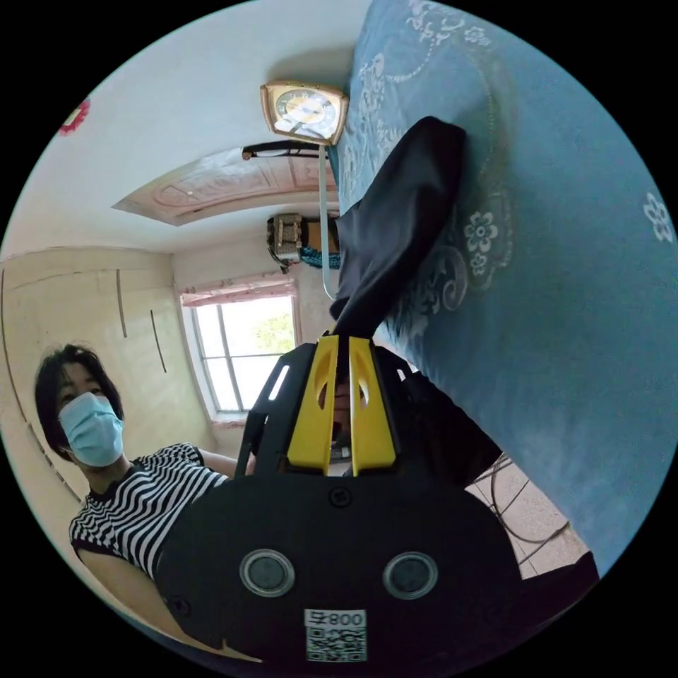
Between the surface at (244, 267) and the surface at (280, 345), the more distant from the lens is the surface at (280, 345).
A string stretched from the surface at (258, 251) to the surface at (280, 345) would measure 1.85 m.
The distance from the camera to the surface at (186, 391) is 3.62 m.
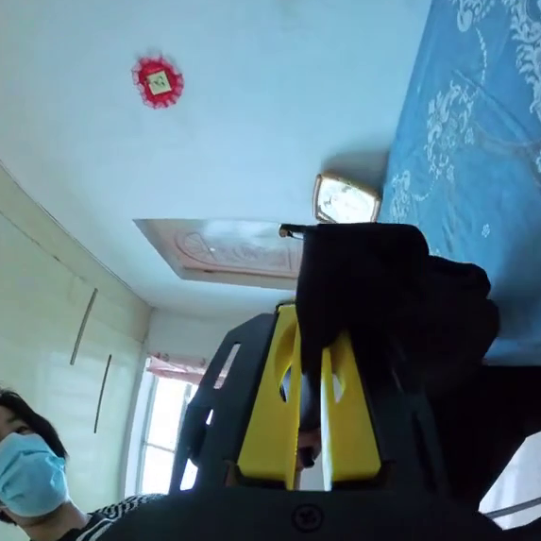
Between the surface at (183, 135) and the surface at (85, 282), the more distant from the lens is the surface at (85, 282).
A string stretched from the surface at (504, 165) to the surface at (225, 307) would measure 3.88 m.
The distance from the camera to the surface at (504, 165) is 0.36 m.
